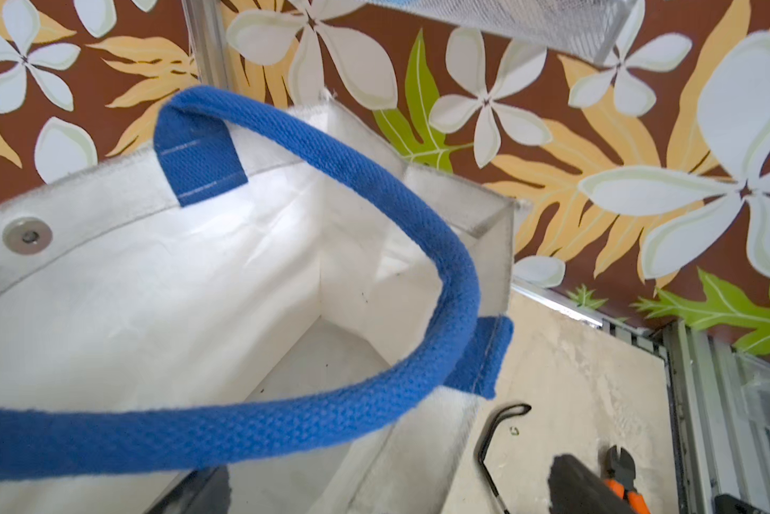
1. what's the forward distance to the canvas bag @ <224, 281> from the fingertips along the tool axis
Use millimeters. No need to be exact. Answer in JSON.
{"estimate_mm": 146}
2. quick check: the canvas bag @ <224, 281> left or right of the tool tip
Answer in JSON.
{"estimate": "left"}
